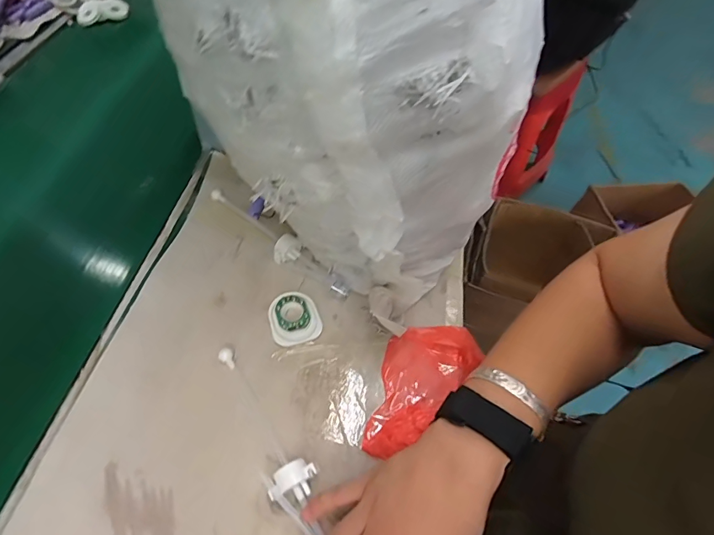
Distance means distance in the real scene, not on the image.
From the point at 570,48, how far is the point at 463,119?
1141 millimetres

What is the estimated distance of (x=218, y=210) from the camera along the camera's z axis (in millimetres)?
485

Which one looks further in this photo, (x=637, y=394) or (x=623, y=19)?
(x=623, y=19)

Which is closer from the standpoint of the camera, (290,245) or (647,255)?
(647,255)

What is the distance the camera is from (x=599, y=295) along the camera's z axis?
331mm

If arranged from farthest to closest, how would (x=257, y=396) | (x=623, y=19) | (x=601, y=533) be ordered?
(x=623, y=19), (x=257, y=396), (x=601, y=533)

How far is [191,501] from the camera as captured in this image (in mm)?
322

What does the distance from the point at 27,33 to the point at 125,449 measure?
824mm

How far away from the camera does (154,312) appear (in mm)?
397

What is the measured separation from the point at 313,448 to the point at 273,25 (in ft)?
1.018

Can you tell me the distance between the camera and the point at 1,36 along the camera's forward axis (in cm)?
70.4

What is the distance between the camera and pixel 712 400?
22.0cm

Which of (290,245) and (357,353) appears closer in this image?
(357,353)

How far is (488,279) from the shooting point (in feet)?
3.293

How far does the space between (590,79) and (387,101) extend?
4.612ft

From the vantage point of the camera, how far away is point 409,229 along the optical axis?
0.364 m

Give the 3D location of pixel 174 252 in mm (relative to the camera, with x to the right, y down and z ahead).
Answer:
(-202, -17, 445)

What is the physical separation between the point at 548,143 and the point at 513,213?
2.178 ft

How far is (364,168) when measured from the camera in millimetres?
291

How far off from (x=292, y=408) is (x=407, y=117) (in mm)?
256

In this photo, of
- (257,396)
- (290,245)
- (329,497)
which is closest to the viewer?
(329,497)

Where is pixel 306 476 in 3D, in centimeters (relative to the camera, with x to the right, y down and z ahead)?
(-4.0, 15.9, 31.7)

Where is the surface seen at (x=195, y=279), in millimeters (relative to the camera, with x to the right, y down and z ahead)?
(-174, 13, 432)
